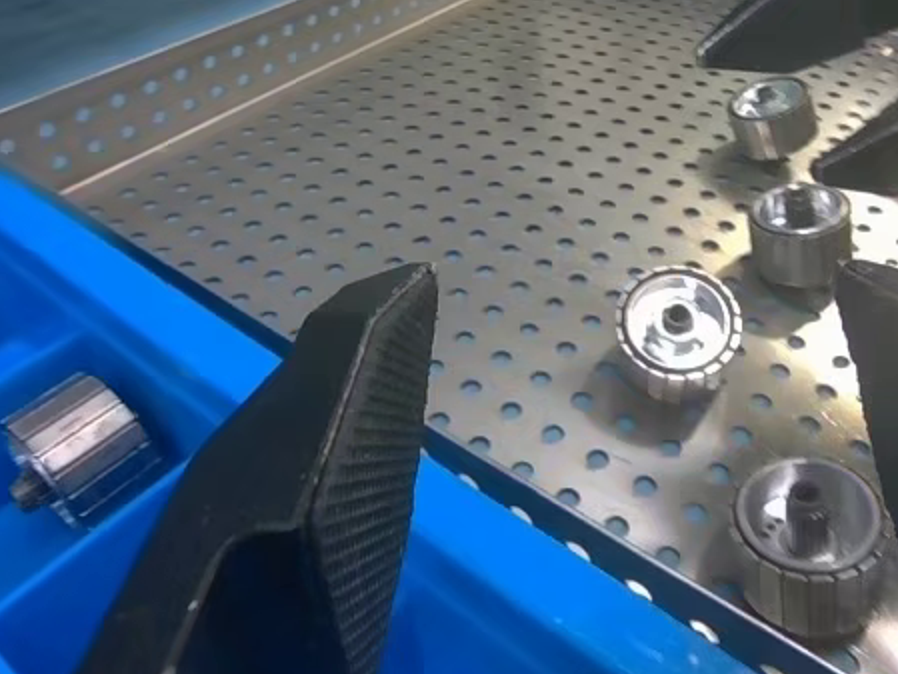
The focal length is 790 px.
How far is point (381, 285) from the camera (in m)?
0.092
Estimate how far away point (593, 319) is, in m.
0.271
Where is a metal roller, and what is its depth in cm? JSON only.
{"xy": [799, 221], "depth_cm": 27.8}
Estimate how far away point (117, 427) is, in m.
0.183
